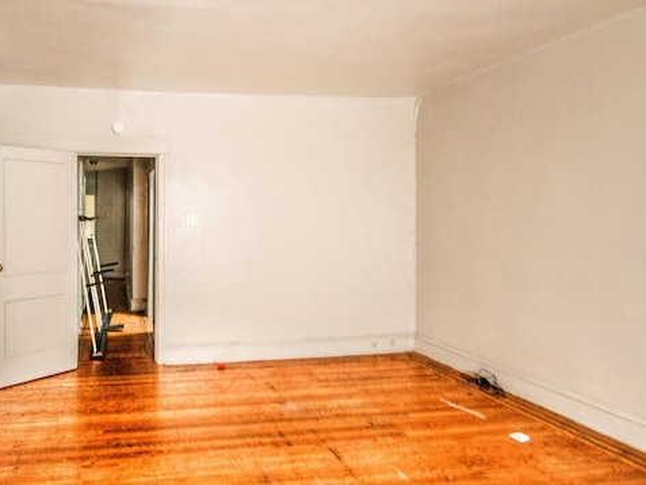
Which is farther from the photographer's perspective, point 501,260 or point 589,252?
point 501,260

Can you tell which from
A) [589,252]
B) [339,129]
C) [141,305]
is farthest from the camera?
[141,305]

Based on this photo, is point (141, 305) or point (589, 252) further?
point (141, 305)

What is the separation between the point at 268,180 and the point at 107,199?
709 centimetres

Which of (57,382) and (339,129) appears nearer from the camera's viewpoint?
(57,382)

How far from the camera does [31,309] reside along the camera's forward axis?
4565 mm

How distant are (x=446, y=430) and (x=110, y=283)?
900 cm

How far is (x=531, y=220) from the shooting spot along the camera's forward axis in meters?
4.05

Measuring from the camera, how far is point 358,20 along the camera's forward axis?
3.33 m

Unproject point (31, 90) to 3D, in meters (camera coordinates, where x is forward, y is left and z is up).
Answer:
(4.78, 2.60, 1.36)

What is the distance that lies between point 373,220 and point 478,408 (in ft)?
7.45

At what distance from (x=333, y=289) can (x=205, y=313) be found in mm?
1295

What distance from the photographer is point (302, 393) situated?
168 inches

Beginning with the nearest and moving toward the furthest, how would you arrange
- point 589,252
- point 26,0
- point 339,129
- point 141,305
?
point 26,0
point 589,252
point 339,129
point 141,305

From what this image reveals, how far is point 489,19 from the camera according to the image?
334 cm

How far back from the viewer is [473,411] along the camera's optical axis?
388cm

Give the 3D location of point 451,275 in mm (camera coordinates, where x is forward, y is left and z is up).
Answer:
(5051, -1179, -305)

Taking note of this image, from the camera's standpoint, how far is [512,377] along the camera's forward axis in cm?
423

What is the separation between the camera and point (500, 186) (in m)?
4.38

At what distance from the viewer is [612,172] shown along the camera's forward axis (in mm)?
3381

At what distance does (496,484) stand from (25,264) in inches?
155

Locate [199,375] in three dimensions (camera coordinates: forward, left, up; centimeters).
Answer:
(475, 108, -117)

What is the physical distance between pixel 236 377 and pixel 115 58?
2756mm
